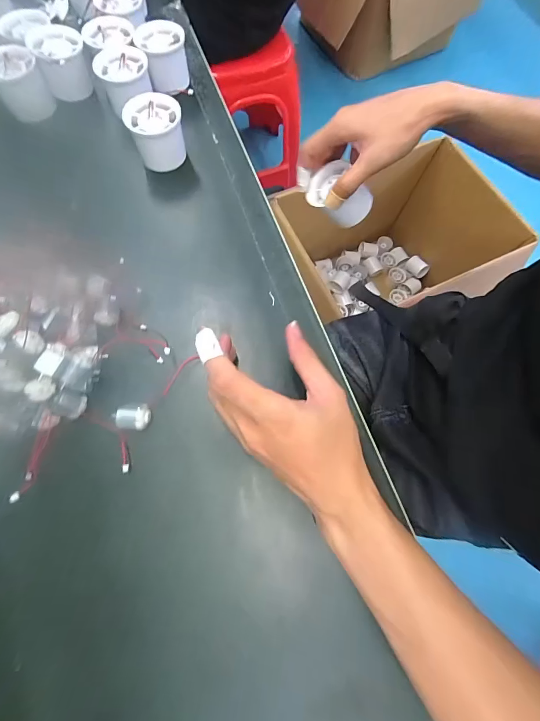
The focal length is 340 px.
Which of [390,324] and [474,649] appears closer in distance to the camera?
[474,649]

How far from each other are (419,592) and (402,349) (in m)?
0.28

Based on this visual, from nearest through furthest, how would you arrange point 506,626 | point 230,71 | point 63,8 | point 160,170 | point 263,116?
1. point 160,170
2. point 63,8
3. point 230,71
4. point 506,626
5. point 263,116

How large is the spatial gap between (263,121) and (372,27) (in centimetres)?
64.0

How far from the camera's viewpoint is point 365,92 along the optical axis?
1474 millimetres

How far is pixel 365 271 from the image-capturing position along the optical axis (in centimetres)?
109.9

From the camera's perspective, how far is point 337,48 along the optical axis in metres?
1.27

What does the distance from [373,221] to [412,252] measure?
0.538ft

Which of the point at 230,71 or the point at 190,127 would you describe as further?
the point at 230,71

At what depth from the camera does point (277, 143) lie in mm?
1334

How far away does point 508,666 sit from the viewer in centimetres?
22.5

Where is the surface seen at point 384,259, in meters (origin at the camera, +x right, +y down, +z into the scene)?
(0.387, -0.355, 1.105)

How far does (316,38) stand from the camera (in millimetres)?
1280

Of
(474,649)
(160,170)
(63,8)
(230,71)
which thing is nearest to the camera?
(474,649)

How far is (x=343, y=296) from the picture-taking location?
3.506 ft

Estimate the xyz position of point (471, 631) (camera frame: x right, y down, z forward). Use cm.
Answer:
(11.7, 15.3, 22.7)

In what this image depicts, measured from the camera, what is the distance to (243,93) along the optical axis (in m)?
0.80

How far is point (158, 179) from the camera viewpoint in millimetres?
348

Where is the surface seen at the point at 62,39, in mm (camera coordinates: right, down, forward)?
(-233, -360, 319)

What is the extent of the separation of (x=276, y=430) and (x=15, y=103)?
452 millimetres

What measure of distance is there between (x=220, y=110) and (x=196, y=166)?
0.321 feet

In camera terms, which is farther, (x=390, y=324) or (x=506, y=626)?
(x=506, y=626)
